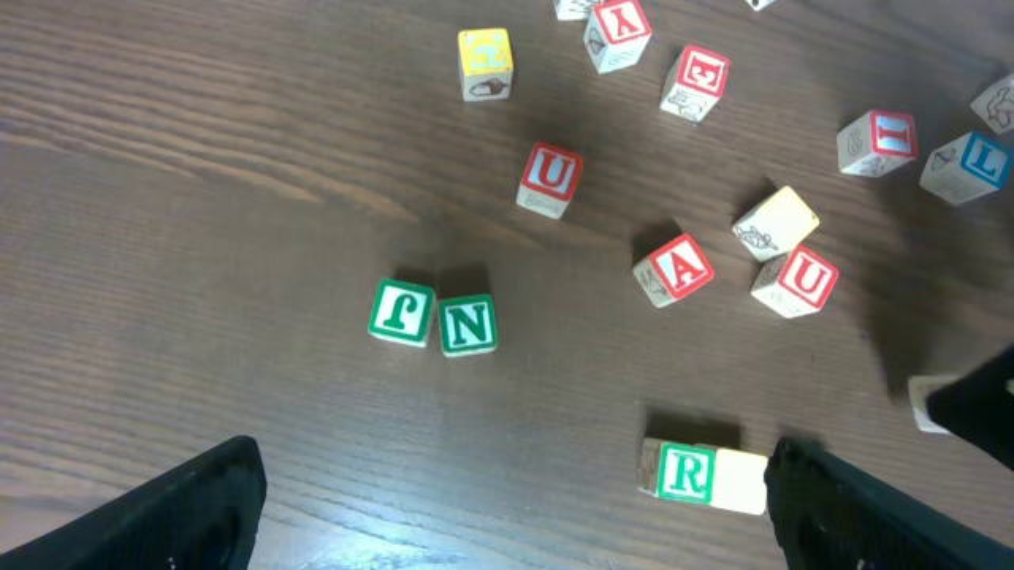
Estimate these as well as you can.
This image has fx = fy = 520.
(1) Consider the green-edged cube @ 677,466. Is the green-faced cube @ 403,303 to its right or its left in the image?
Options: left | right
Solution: left
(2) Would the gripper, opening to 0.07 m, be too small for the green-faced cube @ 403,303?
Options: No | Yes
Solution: No
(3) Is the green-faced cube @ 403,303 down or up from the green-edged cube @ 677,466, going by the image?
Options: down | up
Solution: up
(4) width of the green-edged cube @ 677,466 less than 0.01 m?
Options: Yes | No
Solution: No
